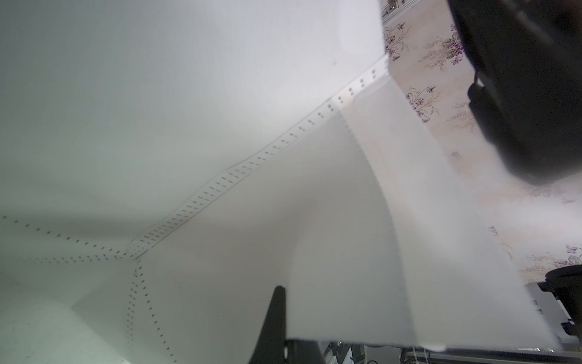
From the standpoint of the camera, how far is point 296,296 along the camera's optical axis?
0.090 meters

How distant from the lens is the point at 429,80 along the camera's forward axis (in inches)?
27.13

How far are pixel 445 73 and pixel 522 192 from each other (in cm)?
40.0

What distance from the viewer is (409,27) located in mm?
707

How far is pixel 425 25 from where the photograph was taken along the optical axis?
685 millimetres

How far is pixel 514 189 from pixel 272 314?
0.850 metres

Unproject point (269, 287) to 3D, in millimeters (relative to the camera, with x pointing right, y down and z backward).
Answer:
(-10, 56, -113)

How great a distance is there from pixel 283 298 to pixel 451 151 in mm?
807

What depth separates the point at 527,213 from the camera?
23.01 inches

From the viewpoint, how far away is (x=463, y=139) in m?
0.651

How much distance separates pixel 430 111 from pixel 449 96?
6.4cm

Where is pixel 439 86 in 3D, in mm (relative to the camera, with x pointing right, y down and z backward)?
(505, -289, -675)

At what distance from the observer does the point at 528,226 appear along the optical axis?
585 mm

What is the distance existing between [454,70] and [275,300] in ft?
2.862

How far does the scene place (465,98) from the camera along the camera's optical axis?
25.36 inches

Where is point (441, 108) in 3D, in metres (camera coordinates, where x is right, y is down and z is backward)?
(0.511, -0.221, -0.676)

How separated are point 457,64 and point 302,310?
874 millimetres

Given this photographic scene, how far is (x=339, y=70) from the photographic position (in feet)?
0.242
